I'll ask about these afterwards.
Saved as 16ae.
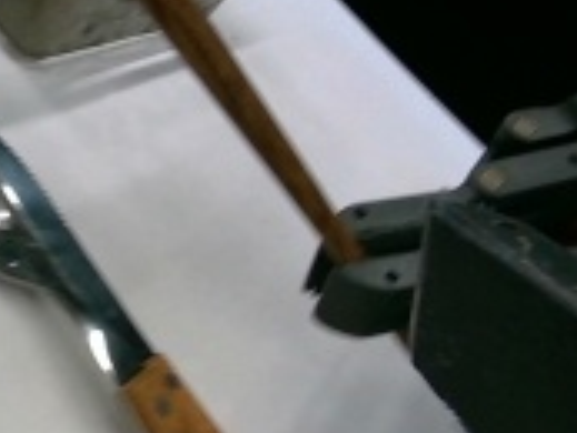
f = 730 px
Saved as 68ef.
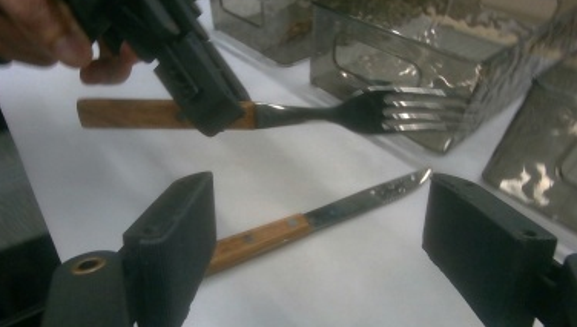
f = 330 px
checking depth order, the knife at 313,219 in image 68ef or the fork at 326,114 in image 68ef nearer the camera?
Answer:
the fork
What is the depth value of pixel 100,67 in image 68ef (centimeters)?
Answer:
16.7 cm
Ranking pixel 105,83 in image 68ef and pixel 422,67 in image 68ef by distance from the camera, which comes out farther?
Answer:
pixel 422,67 in image 68ef
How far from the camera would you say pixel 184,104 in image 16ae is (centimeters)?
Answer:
33.6 cm
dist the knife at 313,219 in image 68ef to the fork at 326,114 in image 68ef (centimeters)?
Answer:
6.6 cm
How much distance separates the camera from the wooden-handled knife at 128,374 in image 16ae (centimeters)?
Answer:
22.2 cm
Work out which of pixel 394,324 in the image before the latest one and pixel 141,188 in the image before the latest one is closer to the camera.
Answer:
pixel 394,324 in the image before the latest one
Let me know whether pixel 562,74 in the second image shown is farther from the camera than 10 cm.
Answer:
yes
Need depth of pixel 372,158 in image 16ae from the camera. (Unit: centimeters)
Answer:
42.5 cm
